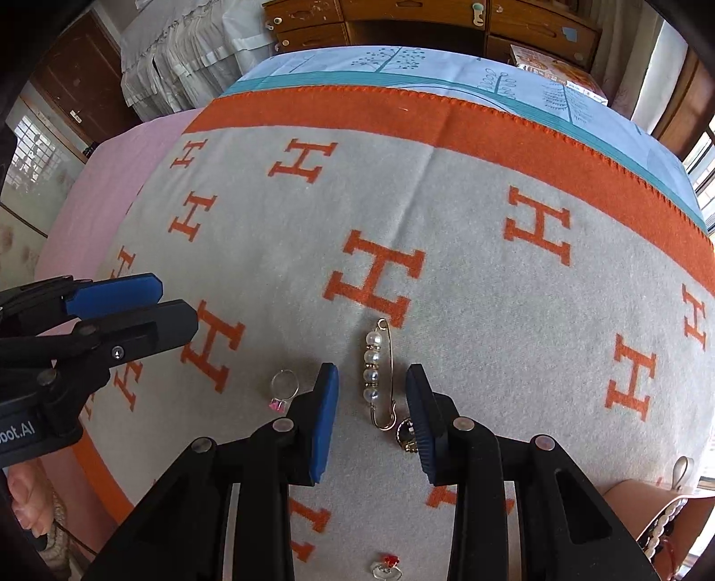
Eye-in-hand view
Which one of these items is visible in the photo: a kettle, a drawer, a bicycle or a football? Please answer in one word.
Drawer
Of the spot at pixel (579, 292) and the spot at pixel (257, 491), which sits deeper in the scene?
The spot at pixel (579, 292)
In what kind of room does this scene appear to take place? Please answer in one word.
Bedroom
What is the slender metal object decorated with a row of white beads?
A pearl-decorated safety pin
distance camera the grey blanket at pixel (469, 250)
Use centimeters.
14.1 cm
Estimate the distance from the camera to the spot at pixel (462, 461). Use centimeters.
6.5 cm
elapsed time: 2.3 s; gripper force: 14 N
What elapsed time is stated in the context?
The stated elapsed time is 2.3 s.
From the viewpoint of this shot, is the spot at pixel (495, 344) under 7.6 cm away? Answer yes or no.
No
